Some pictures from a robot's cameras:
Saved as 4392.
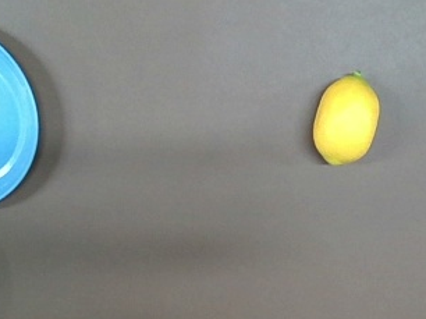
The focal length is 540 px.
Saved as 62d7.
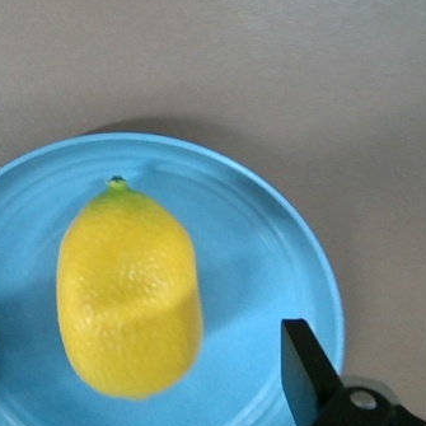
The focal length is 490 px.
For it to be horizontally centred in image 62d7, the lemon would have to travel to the right.
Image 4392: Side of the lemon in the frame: right.
